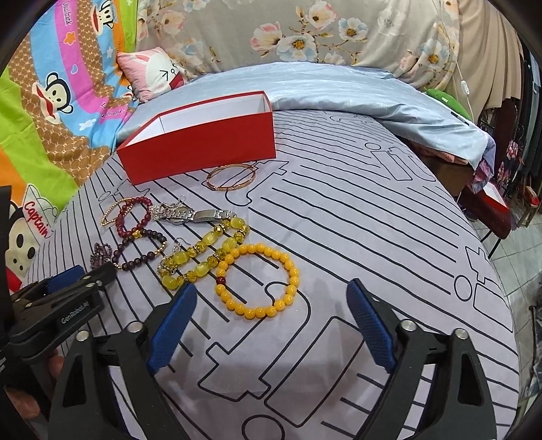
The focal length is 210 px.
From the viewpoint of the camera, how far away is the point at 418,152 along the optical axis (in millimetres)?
443

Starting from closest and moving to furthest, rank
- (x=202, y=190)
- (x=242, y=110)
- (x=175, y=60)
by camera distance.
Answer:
1. (x=202, y=190)
2. (x=242, y=110)
3. (x=175, y=60)

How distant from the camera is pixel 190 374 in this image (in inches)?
4.11

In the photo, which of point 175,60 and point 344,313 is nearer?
point 344,313

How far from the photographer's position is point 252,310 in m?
0.134

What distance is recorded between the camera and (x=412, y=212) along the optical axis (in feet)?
0.598

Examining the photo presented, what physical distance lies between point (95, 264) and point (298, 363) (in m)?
0.225

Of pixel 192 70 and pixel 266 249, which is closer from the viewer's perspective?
pixel 266 249

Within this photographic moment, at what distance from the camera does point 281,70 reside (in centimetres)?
84.3

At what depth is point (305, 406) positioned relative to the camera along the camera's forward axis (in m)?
0.088

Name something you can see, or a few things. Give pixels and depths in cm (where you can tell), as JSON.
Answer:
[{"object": "orange bead bracelet", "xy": [257, 311]}, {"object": "rose-gold bangle", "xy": [231, 177]}, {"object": "open red box", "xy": [203, 149], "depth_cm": 25.3}, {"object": "blue quilt", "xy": [339, 88], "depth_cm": 51.1}]

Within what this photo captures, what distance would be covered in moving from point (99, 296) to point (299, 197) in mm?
223

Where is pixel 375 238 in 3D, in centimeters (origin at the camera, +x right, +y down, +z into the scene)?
(8.9, 0.9, 16.7)

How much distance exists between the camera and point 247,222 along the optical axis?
0.196 m

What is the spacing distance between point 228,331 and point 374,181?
215 millimetres

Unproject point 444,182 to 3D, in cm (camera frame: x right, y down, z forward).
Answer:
(49.2, -13.0, 44.1)

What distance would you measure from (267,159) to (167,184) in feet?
0.459

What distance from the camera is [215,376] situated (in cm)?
10.5
